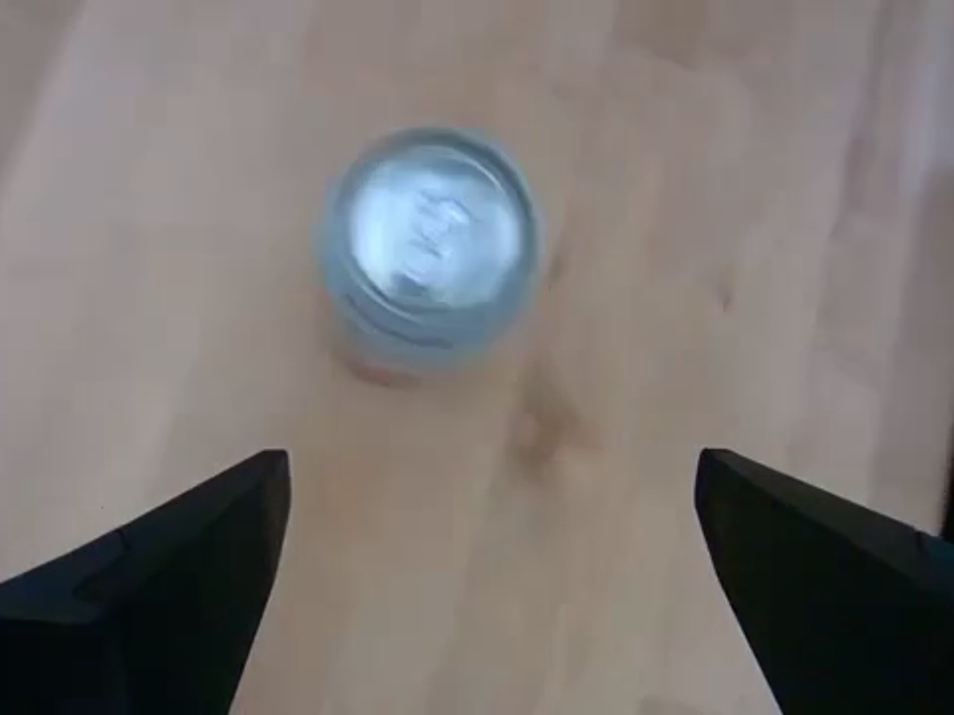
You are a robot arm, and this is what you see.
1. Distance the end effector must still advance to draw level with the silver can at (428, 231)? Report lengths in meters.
0.08 m
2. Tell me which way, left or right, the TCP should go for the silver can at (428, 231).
left
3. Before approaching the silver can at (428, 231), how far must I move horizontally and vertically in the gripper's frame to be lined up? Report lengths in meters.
left by 0.01 m and up by 0.03 m
